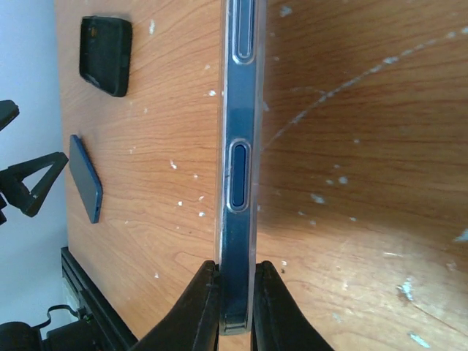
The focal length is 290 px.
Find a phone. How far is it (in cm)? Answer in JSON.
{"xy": [82, 170], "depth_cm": 42.9}
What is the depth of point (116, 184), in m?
0.339
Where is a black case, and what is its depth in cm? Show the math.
Position in the image: (106, 36)
Edges: (101, 89), (107, 18)
Size in pixels = √((107 - 101)² + (89 - 18)²) = 71 px
Real size ≈ 7.6 cm
Distance = focal length · real size / size in pixels = 290 · 7.6 / 71 = 31.0 cm
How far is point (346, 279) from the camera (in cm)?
12.3
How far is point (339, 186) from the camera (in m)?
0.123
